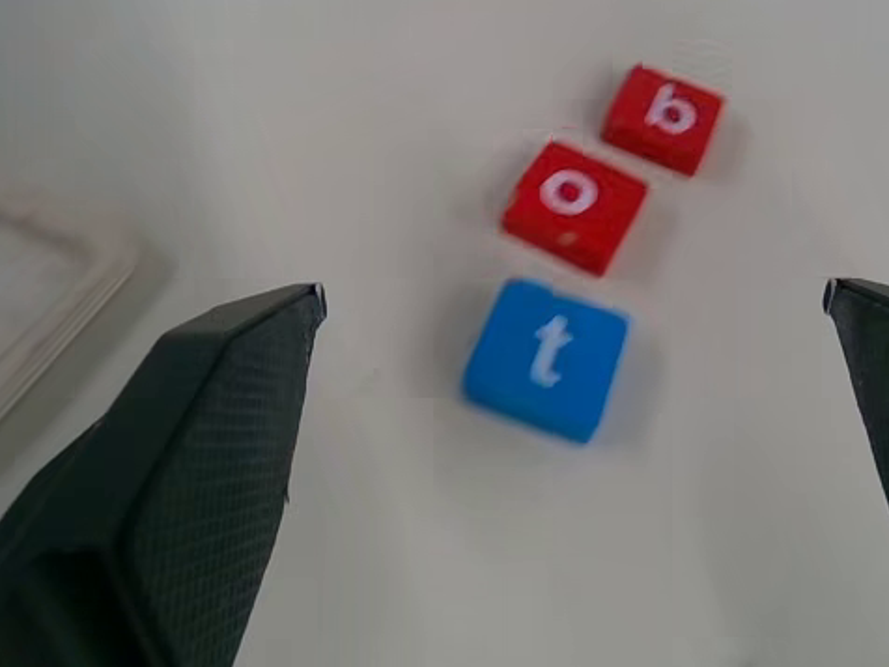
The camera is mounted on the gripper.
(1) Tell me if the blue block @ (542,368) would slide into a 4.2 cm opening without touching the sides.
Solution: Yep.
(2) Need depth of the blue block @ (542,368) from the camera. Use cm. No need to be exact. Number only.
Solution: 16
